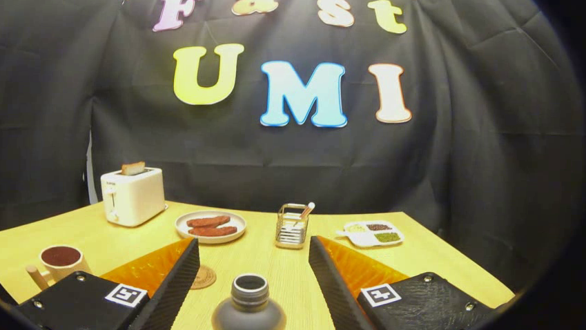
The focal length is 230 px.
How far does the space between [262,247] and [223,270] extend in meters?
0.132

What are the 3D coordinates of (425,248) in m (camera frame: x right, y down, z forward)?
(0.351, 0.248, 0.472)

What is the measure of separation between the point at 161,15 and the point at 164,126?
0.766 m

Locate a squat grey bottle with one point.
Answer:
(248,324)

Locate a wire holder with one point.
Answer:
[292, 226]

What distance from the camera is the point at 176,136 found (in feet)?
2.861

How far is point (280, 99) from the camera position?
0.834 metres

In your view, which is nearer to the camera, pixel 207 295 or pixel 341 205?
pixel 207 295

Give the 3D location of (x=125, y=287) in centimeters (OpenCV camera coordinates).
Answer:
(-6.5, 6.1, 6.1)

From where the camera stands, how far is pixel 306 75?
0.824m

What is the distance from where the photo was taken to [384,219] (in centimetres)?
67.8

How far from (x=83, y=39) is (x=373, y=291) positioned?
1585 mm

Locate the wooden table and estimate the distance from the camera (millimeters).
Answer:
[430,257], 427 millimeters

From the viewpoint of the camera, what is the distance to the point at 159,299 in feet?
0.215

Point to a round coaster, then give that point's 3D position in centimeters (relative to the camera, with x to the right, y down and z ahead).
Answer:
(203, 277), at (-15.6, 24.7, 35.3)

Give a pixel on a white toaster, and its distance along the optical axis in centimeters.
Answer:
(132,195), 52.2 centimeters

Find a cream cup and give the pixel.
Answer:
[59, 261]

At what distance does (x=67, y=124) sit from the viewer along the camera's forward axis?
697mm

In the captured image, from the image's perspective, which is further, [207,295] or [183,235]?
[183,235]

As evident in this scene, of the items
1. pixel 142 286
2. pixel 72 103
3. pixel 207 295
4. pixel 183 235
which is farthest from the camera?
pixel 72 103

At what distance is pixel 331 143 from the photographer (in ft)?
2.768

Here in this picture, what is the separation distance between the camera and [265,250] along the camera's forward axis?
489 mm

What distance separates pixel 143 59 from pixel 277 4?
744 mm
